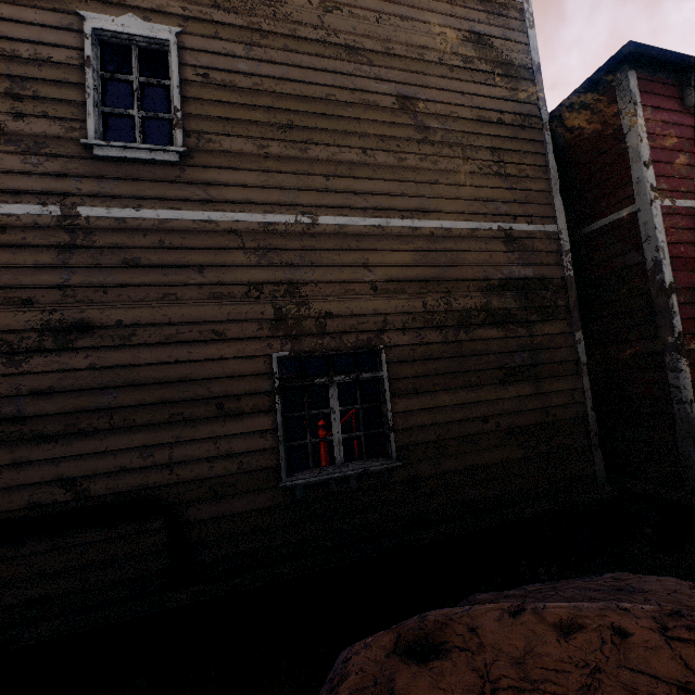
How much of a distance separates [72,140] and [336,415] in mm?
4215

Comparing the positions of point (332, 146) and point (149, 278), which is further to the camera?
point (332, 146)

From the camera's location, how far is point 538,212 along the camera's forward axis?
546 centimetres

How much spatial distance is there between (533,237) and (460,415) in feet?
9.92

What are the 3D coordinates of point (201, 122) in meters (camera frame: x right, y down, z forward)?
(-1.75, -2.70, 4.16)

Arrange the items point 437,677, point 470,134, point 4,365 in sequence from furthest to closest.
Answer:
1. point 470,134
2. point 4,365
3. point 437,677

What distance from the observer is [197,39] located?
426cm

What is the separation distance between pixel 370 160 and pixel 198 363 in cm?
348

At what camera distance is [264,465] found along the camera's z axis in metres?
3.93

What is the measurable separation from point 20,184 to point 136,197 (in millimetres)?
1062

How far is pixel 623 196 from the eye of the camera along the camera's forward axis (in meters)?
5.14

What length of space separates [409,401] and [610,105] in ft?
17.8

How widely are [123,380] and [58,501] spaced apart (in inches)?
49.6

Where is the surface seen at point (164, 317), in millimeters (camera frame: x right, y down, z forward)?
(-2005, -327, 3809)

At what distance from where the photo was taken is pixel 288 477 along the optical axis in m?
3.98

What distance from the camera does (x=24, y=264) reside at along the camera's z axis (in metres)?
3.51

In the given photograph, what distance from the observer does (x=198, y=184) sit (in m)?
4.08

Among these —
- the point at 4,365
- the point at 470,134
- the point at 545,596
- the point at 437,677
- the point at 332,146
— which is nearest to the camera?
the point at 437,677

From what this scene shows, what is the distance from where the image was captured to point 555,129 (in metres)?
6.02

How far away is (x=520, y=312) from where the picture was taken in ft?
16.9

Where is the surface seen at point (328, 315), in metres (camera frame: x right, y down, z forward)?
(-0.24, -0.40, 4.33)

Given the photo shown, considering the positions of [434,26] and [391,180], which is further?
[434,26]

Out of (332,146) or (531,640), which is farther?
(332,146)
